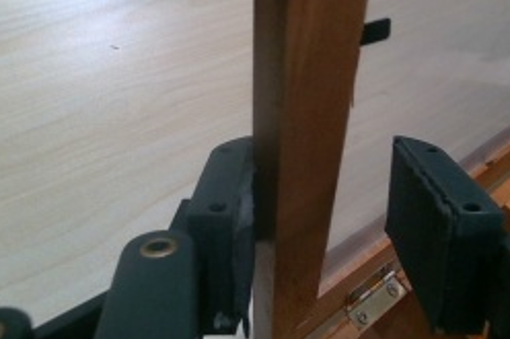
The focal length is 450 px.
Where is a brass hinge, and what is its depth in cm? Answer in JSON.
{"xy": [377, 294], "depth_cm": 15.3}
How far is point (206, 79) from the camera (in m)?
0.264
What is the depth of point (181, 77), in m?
0.261
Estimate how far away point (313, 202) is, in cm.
9.0
